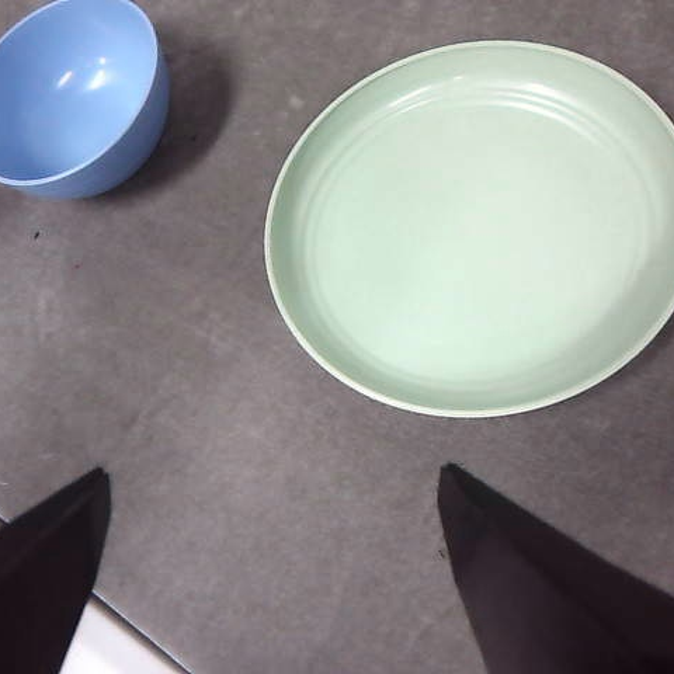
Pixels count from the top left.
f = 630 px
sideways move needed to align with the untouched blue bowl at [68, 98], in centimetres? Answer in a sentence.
The lateral move that lines the hand up with the untouched blue bowl at [68, 98] is 13.9 centimetres left.

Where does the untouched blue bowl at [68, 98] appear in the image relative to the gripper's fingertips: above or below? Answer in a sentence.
The untouched blue bowl at [68, 98] appears above the gripper's fingertips in the image.

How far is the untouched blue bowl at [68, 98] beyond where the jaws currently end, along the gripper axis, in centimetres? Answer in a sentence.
The remaining forward travel before the fingers are even with the untouched blue bowl at [68, 98] is 35.6 centimetres.

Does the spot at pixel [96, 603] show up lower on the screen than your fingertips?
Yes.

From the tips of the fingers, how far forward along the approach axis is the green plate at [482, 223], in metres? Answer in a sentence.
The axial distance from the jaws to the green plate at [482, 223] is 0.222 metres.

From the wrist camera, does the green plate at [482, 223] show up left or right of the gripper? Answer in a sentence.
To line up with the green plate at [482, 223], the gripper must shift right.

